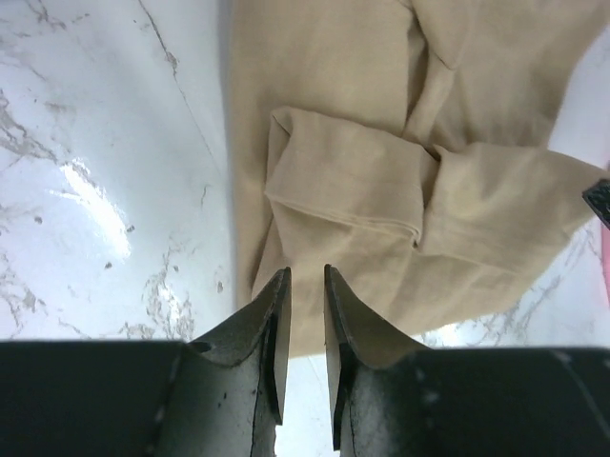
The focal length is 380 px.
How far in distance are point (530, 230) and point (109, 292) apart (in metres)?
0.24

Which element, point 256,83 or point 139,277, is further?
point 139,277

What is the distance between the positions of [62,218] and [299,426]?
22.3cm

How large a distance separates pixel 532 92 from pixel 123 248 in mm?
263

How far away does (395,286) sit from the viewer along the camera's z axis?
0.786ft

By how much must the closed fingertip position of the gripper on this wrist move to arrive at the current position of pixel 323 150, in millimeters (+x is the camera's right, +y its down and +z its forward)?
(8, -57, 32)

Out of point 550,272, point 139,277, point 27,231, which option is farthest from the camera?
point 550,272

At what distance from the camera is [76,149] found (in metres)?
0.17

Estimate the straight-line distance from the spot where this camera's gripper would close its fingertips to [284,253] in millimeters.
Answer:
50

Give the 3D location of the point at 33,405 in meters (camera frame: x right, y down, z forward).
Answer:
(-0.023, 0.015, 0.031)

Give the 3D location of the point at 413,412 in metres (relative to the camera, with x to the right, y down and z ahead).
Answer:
(0.009, 0.017, 0.034)

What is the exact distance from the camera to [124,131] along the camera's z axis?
0.560 ft

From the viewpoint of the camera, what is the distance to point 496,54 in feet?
0.71

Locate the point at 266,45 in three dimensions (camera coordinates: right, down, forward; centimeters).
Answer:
(-2.0, -8.5, 17.1)

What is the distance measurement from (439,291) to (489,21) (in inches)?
6.33

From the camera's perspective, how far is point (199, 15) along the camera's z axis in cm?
16.4

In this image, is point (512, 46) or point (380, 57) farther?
point (512, 46)

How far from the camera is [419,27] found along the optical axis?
0.630ft

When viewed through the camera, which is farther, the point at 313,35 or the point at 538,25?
the point at 538,25

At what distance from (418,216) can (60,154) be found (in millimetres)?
171

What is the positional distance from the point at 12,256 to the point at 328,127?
0.531 feet

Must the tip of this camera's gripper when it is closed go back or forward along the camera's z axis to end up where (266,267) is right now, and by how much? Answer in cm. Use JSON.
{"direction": "forward", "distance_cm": 5.5}

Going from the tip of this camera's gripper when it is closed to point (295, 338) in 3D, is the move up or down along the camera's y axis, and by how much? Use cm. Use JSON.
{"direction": "down", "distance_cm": 4.4}

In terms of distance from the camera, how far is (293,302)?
206mm

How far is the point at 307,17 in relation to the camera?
172 mm

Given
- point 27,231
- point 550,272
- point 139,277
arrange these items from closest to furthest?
point 27,231 → point 139,277 → point 550,272

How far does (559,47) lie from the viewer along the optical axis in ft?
0.74
